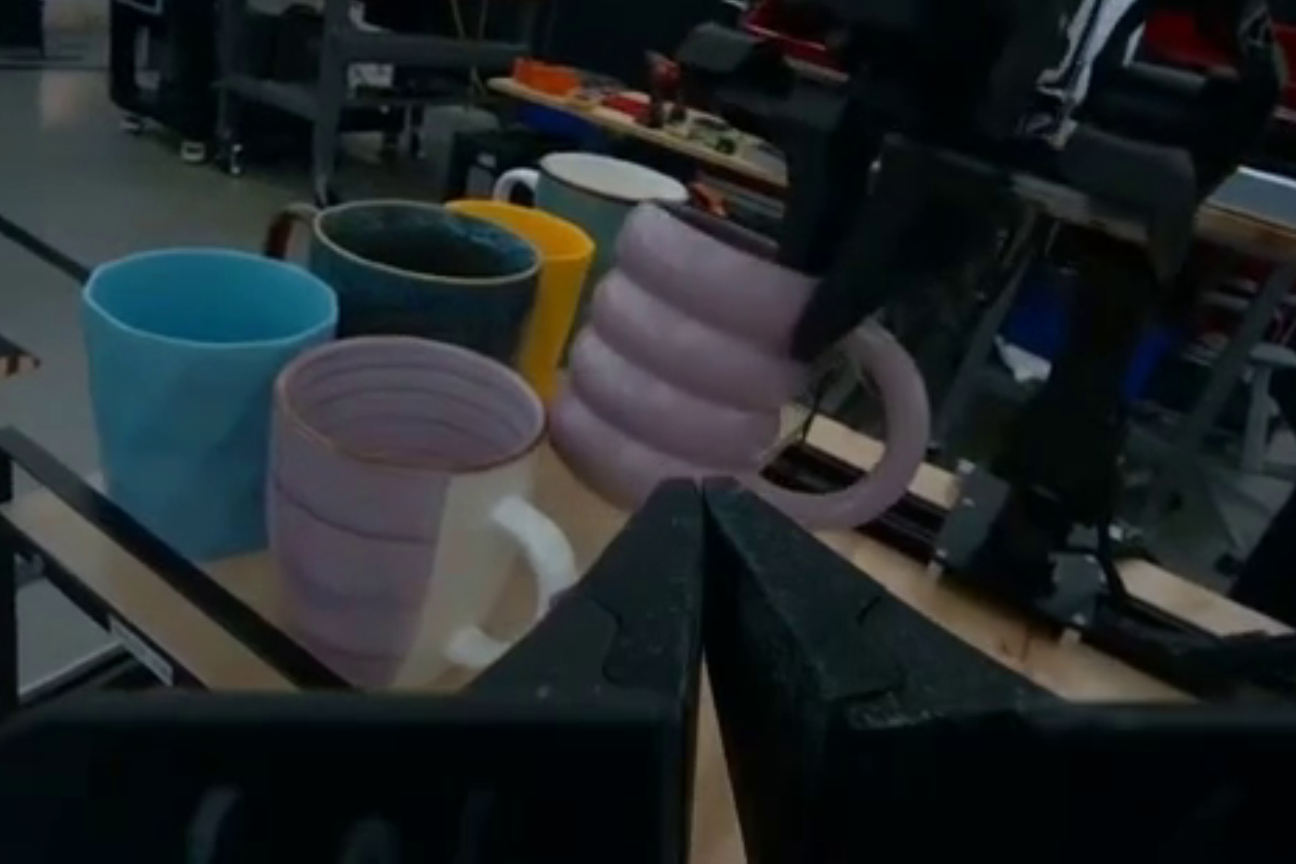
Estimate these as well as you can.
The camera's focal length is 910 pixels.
Q: How far does the lilac mug at (405, 517) extend at its longest?
A. 114 millimetres
B. 245 millimetres
A: A.
Q: How wide is the lilac mug at (405, 517), for grasping purposes?
A. 81 millimetres
B. 126 millimetres
A: A.
Q: Out of the lilac mug at (405, 517) and the blue mug at (199, 316), which one is the farther away?
A. the lilac mug
B. the blue mug
A: B.
